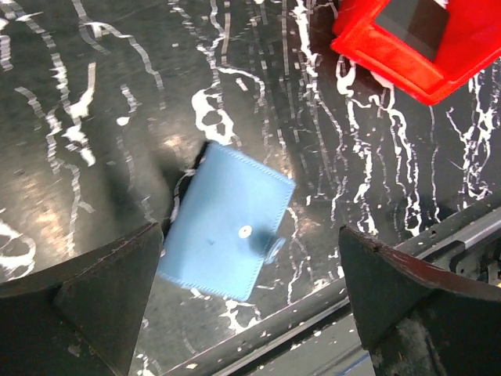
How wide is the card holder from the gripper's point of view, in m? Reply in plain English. Just about 0.078 m.
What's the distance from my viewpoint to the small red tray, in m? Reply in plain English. Depth: 0.250 m.
